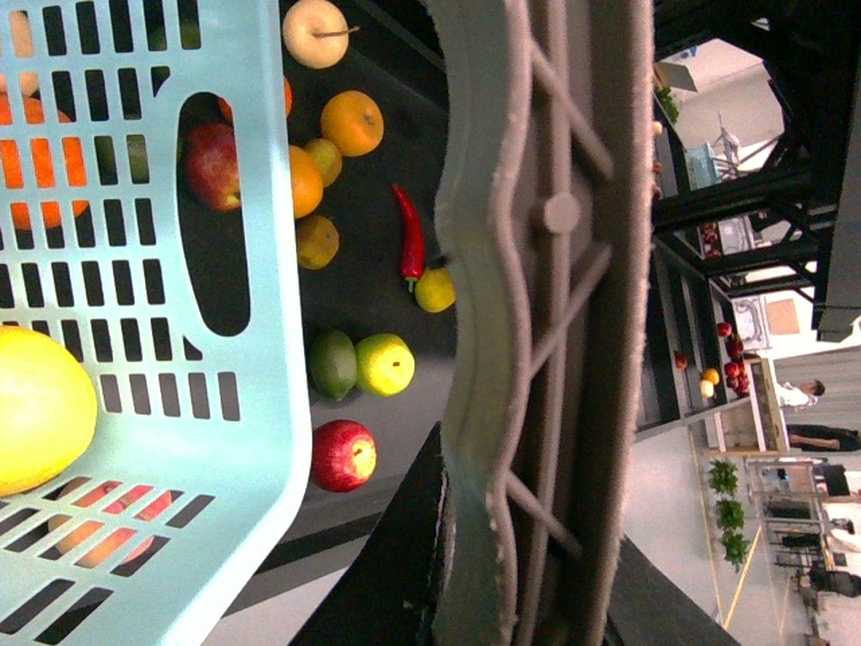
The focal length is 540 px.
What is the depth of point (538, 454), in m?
0.066
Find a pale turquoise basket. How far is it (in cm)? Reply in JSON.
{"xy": [268, 337], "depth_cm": 22.5}
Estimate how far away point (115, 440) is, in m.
0.244
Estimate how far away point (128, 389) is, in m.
0.245
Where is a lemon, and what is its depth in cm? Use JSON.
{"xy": [30, 405], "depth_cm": 21.4}
